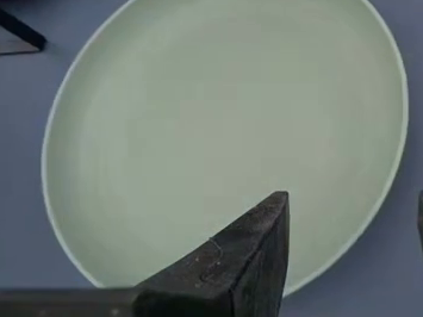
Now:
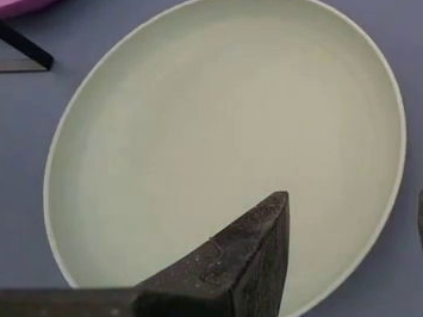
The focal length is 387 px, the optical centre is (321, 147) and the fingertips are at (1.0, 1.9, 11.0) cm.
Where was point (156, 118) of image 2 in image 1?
[151, 98]
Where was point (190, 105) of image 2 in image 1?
[185, 83]
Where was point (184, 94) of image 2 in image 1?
[178, 72]
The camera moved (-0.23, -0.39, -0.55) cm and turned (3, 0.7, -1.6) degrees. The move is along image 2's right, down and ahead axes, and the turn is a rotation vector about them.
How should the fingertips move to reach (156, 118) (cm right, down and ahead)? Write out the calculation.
Match in image 1: (151, 98)
Lens distortion: small
Corrected for the turn = (151, 98) rotated by (-3, -0.7, 1.6) degrees = (147, 113)
Shift in x = 147 − 156 = -9 px, too small to triangulate
Depth ≈ 23.8 cm
Right of the camera = (x − centre x) × depth ÷ focal length = (156 − 321) × 23.8 ÷ 387 = -10.1 cm
Down from the camera = (y − centre y) × depth ÷ focal length = (118 − 147) × 23.8 ÷ 387 = -1.8 cm
Offset = (right, down, depth) − fingertips = (-10.1, -1.8, 23.8) − (1.0, 1.9, 11.0) = (-11.1, -3.7, 12.8) cm
Between the fingers? no
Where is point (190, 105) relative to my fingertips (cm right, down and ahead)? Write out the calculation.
Match in image 1: (185, 83)
Lens distortion: small
Corrected for the turn = (185, 83) rotated by (-3, -0.7, 1.6) degrees = (182, 100)
Shift in x = 182 − 190 = -8 px, too small to triangulate
Depth ≈ 23.9 cm
Right of the camera = (x − centre x) × depth ÷ focal length = (190 − 321) × 23.9 ÷ 387 = -8.1 cm
Down from the camera = (y − centre y) × depth ÷ focal length = (105 − 147) × 23.9 ÷ 387 = -2.6 cm
Offset = (right, down, depth) − fingertips = (-8.1, -2.6, 23.9) − (1.0, 1.9, 11.0) = (-9.1, -4.5, 12.9) cm
Between the fingers? no
